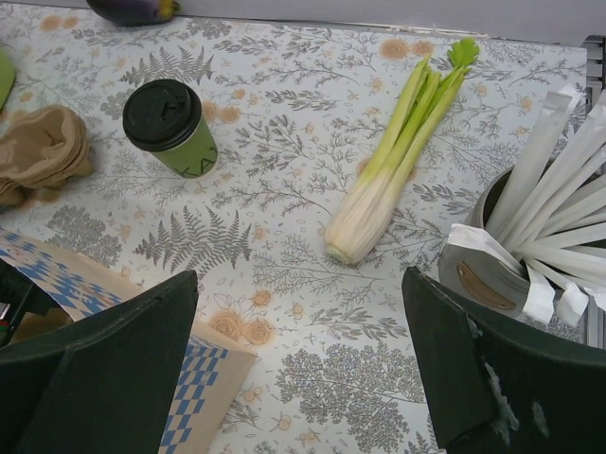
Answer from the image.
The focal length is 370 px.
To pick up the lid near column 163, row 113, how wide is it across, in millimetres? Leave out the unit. 88
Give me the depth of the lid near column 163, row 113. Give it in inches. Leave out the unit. 16.0
